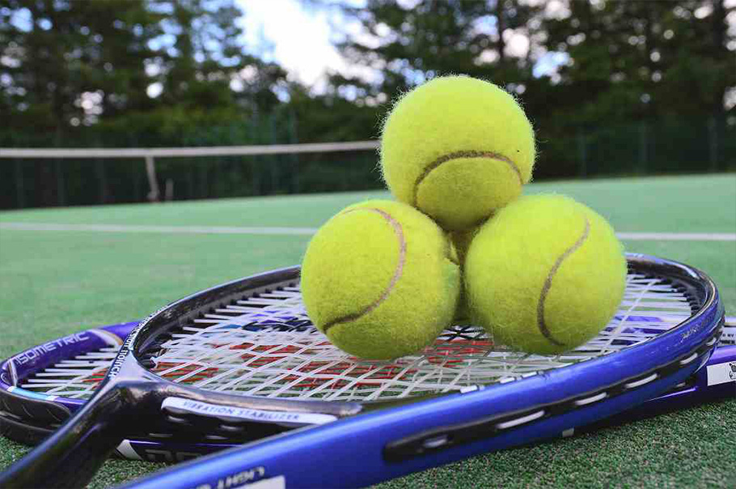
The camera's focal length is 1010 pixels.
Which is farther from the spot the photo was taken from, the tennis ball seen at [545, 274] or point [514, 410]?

The tennis ball seen at [545, 274], it's more distant.

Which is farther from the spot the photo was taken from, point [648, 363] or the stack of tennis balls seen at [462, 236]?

The stack of tennis balls seen at [462, 236], it's more distant.

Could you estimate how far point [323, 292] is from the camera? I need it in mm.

Looks like 420 mm.

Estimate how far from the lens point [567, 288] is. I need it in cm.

Somewhere near 40.2 cm.

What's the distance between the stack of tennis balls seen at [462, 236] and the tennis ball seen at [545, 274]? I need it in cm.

Close to 6.2 cm.

